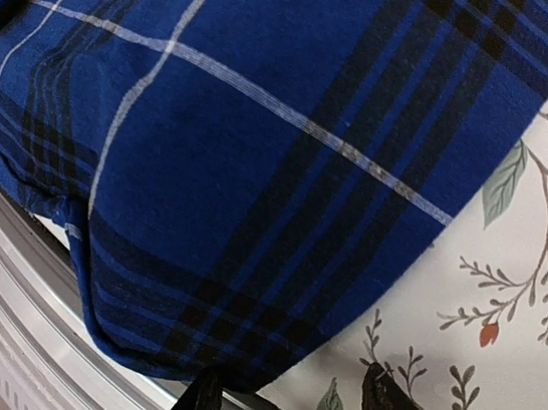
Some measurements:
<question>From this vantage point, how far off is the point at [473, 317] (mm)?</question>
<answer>about 84 mm</answer>
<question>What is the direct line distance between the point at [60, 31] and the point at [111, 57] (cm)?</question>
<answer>about 5.6 cm</answer>
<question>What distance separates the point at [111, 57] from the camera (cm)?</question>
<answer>about 7.7 cm</answer>
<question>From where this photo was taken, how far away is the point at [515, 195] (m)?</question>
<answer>about 0.080 m</answer>
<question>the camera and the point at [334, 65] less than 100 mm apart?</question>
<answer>yes</answer>
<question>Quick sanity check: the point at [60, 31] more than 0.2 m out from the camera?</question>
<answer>no</answer>
